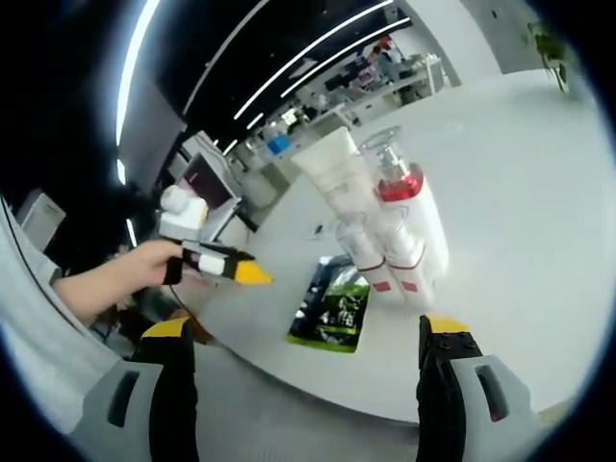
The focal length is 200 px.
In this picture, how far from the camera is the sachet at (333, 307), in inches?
The estimated depth of the sachet at (333, 307) from the camera is 10.4 inches.
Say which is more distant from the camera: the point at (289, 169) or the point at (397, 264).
Given the point at (289, 169) and the point at (397, 264), the farther one from the lens is the point at (289, 169).
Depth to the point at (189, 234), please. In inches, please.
By my estimate, the point at (189, 234) is 10.1 inches from the camera.
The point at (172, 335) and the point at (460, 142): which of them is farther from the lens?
When the point at (172, 335) and the point at (460, 142) are compared by camera distance, the farther is the point at (460, 142).
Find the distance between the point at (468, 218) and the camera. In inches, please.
Measured from the camera, the point at (468, 218) is 8.3 inches away.
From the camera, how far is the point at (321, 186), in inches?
The distance from the camera to the point at (321, 186) is 7.2 inches.
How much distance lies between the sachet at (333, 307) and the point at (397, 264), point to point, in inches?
The direct distance between the sachet at (333, 307) and the point at (397, 264) works out to 5.7 inches.
